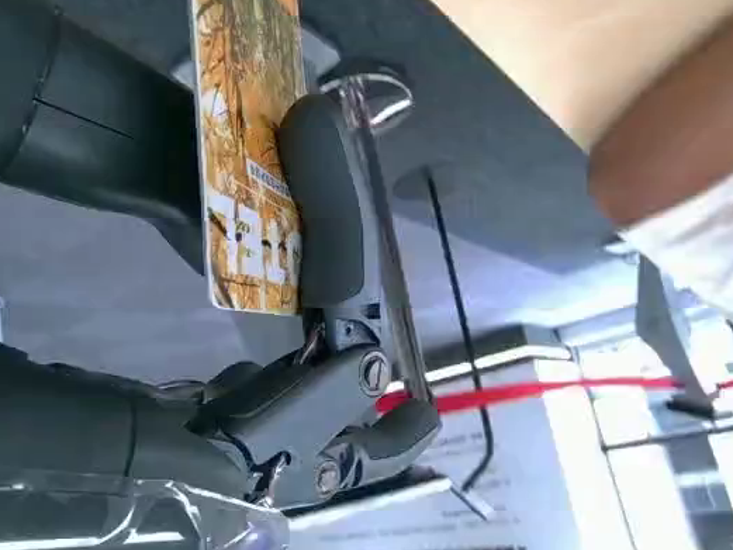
Q: Which is closer to the camera if you compare point (719, 194) and point (369, 540)?
A: point (719, 194)
Q: Along the camera's optical axis, how much farther is point (419, 528) than point (676, 148)?
A: 5.4 m
Q: Of point (327, 54) and point (580, 44), which has the smaller depth?
A: point (580, 44)
Q: From the camera, how far is point (538, 442)?
A: 5.6 m
Q: how far between point (369, 540) and point (580, 44)
A: 6.2 m
